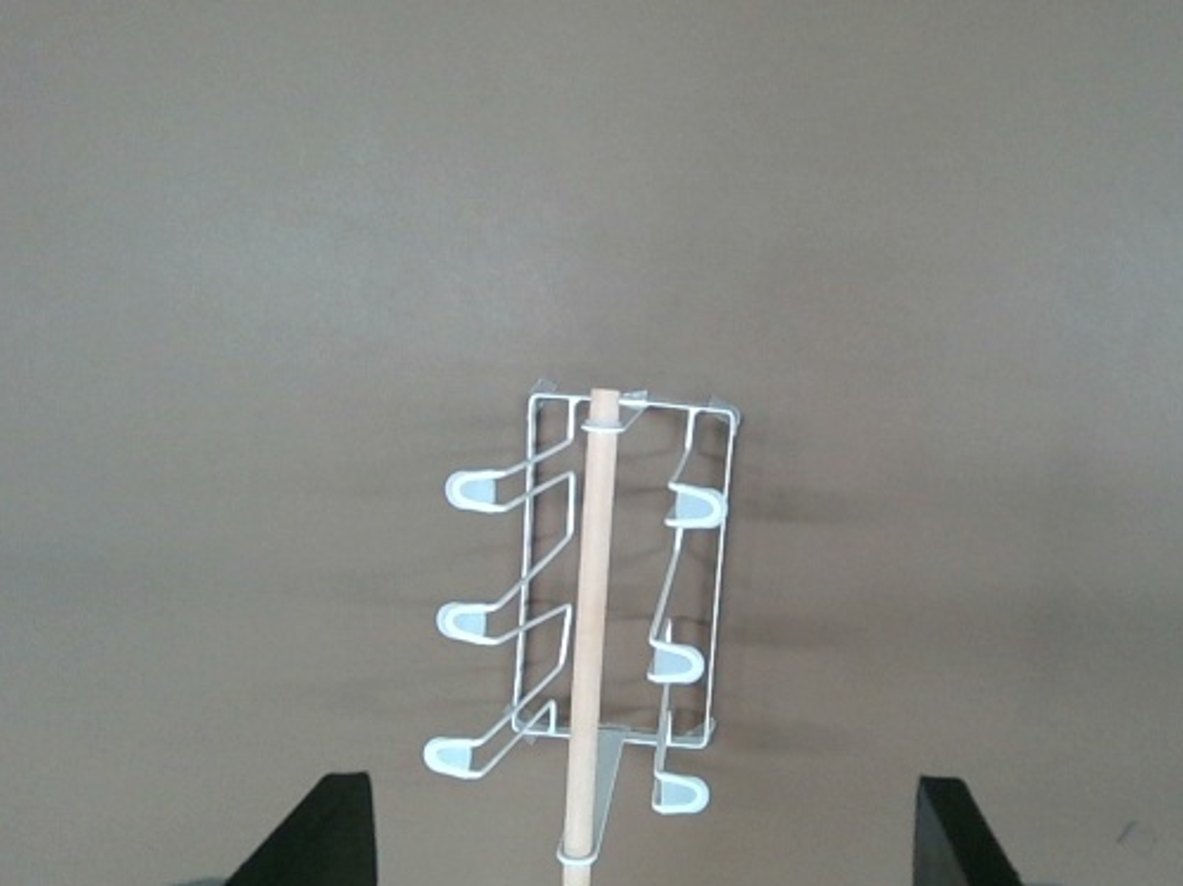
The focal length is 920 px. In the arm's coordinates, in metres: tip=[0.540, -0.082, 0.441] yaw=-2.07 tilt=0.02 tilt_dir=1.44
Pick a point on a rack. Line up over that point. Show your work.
Rack: pixel (589, 643)
Where the gripper would land: (698, 514)
Offset right in the picture ~ -0.050 m
Offset up in the picture ~ -0.038 m
Picture right, in the arm's axes = (cos(yaw), sin(yaw)) = (cos(-2.07), sin(-2.07)) = (-0.479, -0.878)
Picture up, in the arm's axes = (-sin(yaw), cos(yaw)) = (0.878, -0.479)
Move = offset right * picture right + offset up * picture up = -0.050 * (-0.479, -0.878) + (-0.038) * (0.878, -0.479) = (-0.009, 0.062) m
Goal = tip + move = (0.540, -0.082) + (-0.009, 0.062) = (0.531, -0.020) m
Distance to move = sqrt((-0.009)**2 + 0.062**2) = 0.063 m
Lined up before moving (within 0.02 m)? 0.063 >= 0.02, so no
